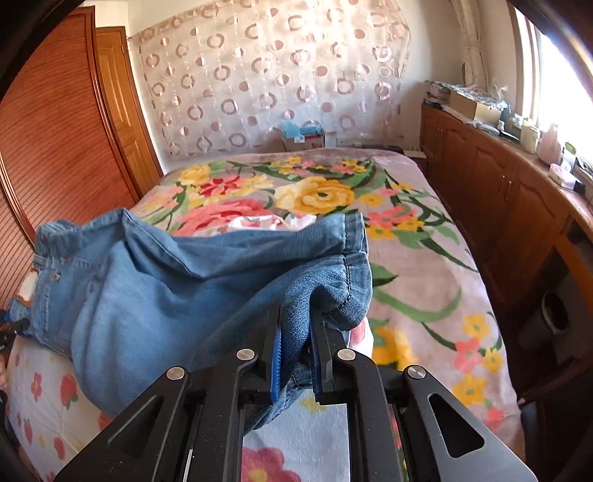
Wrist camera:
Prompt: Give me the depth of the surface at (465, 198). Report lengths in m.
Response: 1.081

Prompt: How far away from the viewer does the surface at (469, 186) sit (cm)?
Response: 101.3

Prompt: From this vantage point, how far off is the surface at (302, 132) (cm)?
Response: 158.1

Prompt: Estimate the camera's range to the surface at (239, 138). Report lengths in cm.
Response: 174.0

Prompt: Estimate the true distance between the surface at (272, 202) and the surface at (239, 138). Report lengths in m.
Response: 1.253

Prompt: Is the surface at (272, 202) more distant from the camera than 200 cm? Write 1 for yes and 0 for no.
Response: 0

